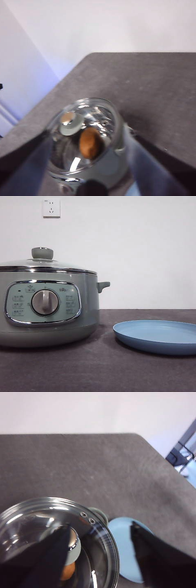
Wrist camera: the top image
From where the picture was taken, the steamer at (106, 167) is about 42.5 cm away.
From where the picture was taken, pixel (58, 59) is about 148.4 cm away.
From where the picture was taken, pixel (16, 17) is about 139.2 cm away.
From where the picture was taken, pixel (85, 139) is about 49.7 cm away.
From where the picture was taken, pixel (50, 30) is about 124.7 cm away.
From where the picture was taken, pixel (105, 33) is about 95.8 cm away.
